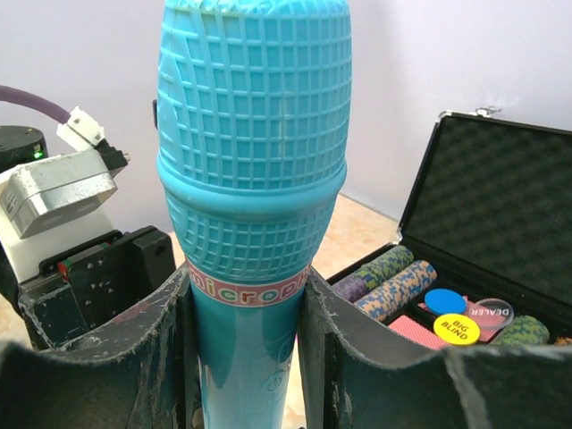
nearer of the point at (550, 83) and the point at (146, 207) ... The point at (550, 83).
dist the point at (440, 121) to the point at (329, 394) ... 58.6 cm.
the point at (132, 319) z-depth ... 8.8 cm.
